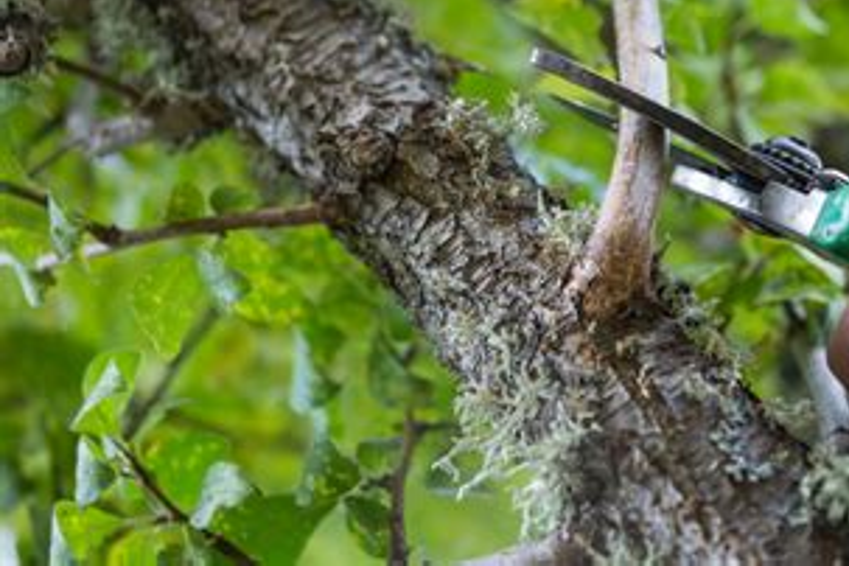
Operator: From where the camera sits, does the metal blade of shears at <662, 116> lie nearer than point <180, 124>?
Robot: Yes
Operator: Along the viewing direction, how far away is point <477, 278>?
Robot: Around 51.5cm
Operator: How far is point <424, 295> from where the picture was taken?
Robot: Around 52.6cm
